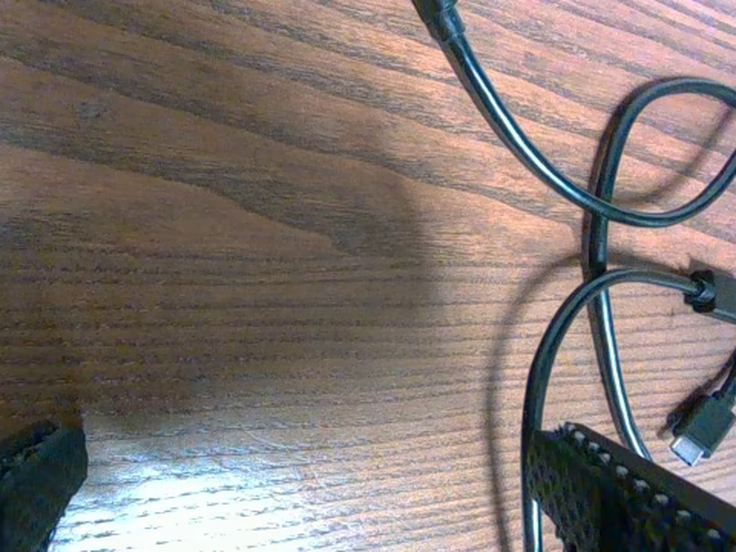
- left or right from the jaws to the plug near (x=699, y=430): right
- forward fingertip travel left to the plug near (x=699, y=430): 0.058 m
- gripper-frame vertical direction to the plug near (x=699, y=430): down
